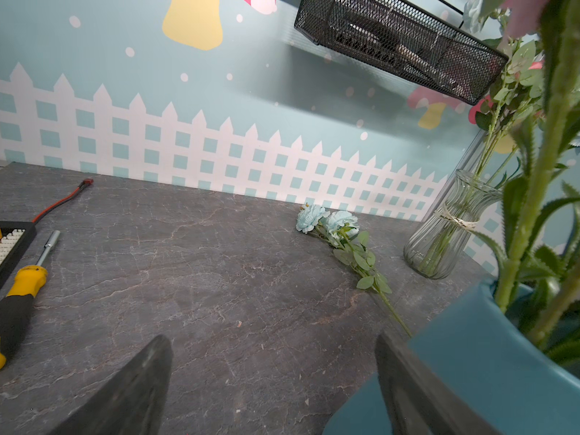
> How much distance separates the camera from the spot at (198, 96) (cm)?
The spot at (198, 96) has a depth from the camera of 48.9 cm.
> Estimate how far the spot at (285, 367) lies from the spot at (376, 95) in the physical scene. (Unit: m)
Measured point to point, the spot at (376, 95) and the spot at (285, 367) are 0.603 m apart.
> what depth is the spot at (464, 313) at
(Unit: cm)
The z-distance from the camera to the spot at (464, 313) is 14.6 cm.
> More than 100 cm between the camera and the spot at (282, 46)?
no
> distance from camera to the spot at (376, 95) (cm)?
Relative to the camera, the spot at (376, 95) sits at a depth of 62.2 cm.
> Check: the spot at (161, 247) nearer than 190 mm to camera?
no
